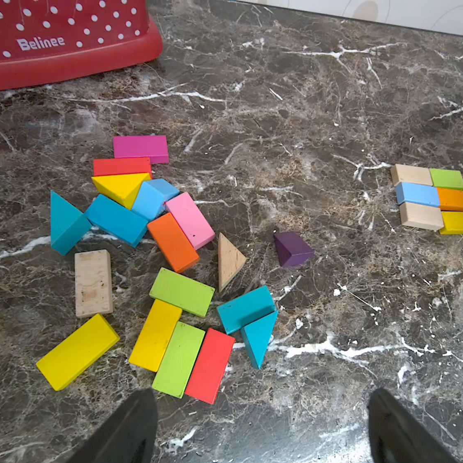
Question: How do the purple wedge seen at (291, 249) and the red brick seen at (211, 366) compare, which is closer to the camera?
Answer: the red brick

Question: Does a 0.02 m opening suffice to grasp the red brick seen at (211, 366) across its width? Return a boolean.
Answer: false

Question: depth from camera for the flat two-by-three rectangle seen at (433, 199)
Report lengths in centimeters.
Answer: approx. 41.1 cm

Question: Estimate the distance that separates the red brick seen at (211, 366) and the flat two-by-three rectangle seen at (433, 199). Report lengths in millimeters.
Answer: approx. 380 mm

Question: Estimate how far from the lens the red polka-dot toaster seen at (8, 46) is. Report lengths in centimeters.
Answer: approx. 29.2 cm

